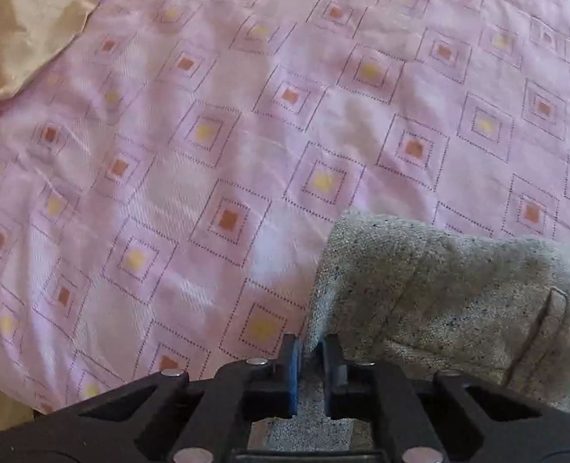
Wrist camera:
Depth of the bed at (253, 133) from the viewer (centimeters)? Approx. 23.4 centimeters
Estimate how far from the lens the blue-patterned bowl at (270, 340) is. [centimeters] This image doesn't seem to have a blue-patterned bowl in it.
